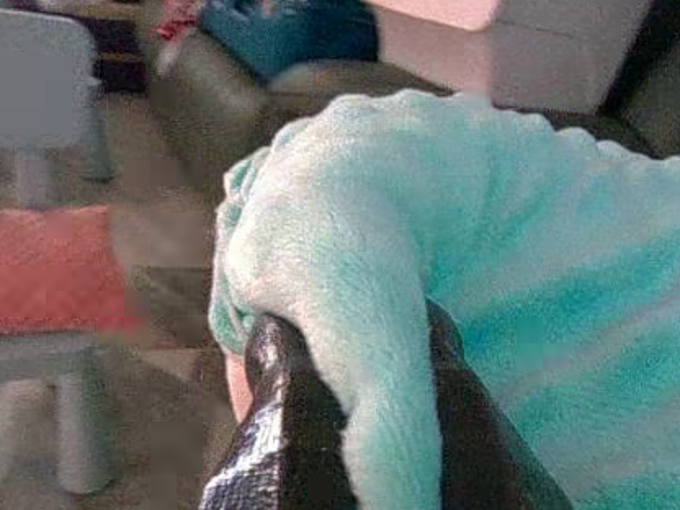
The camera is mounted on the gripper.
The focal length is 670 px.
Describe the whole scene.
A soft, pale teal piece of plush fabric with a scalloped edge fills much of the view, with part of it bunched up by the dark gripper at the bottom. On the left are a grey chair-like object and a red item resting on a light grey surface with a thick leg. Behind the fabric are a brownish-green piece of furniture, something dark blue and a pale box-like object.

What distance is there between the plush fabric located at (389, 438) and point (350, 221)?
~1.1 inches

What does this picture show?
It shows a dark gripper at a fluffy, light teal cloth in a room with some furniture in the background.

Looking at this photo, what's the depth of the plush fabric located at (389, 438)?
~2.4 inches

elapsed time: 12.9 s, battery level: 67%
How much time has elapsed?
The elapsed time is 12.9 s.

